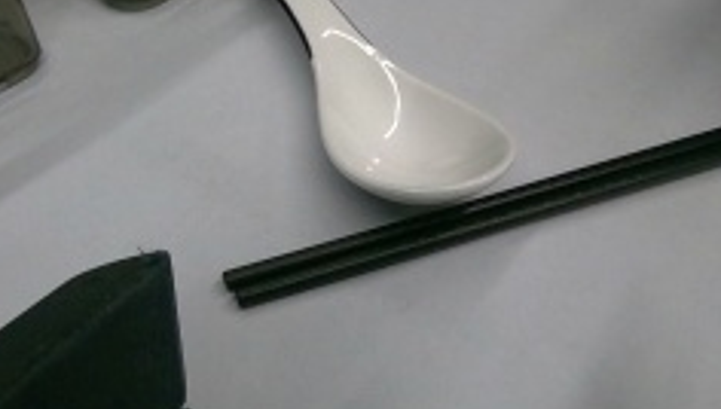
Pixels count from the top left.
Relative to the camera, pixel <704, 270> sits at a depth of 16 cm.
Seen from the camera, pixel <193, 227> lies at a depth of 16 cm.
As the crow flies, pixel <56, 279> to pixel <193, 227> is 3 cm.
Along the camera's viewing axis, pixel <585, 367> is 14 cm out.
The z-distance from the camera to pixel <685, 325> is 15 cm.
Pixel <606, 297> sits 15 cm from the camera.
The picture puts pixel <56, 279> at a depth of 15 cm.
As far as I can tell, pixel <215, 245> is 16 cm from the camera.
